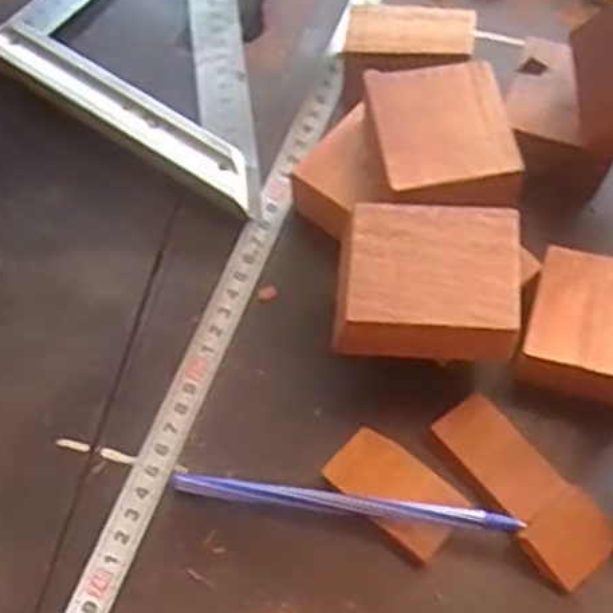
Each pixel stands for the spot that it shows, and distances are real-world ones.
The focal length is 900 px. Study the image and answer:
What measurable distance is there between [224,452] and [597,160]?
0.680 ft

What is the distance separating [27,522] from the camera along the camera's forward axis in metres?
0.366

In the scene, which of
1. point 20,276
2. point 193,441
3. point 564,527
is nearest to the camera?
point 564,527

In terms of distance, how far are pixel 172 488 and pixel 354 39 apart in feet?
0.766

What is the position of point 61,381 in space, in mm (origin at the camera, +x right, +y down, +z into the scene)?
(-108, 33, 397)

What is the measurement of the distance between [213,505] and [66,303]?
0.398 feet

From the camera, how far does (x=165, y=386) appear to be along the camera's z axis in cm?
38.9

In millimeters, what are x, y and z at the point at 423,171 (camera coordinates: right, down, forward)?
(47, -54, 373)

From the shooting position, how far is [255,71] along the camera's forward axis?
47.8cm

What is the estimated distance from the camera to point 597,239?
0.423 metres

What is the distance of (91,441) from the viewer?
38.3 cm

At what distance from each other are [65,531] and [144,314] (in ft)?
0.341

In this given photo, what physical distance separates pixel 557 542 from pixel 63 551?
0.195 m

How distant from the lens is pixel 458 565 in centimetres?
34.6

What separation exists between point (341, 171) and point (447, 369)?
0.329 feet

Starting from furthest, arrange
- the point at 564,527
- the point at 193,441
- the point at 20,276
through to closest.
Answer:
1. the point at 20,276
2. the point at 193,441
3. the point at 564,527

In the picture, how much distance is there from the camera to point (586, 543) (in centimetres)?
33.8

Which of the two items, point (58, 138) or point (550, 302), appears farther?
point (58, 138)

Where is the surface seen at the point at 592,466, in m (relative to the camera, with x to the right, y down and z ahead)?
(0.117, 0.066, 0.366)

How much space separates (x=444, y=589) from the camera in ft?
1.118

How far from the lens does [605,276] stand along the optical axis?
0.376 m

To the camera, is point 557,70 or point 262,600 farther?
point 557,70

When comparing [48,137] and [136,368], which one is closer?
[136,368]
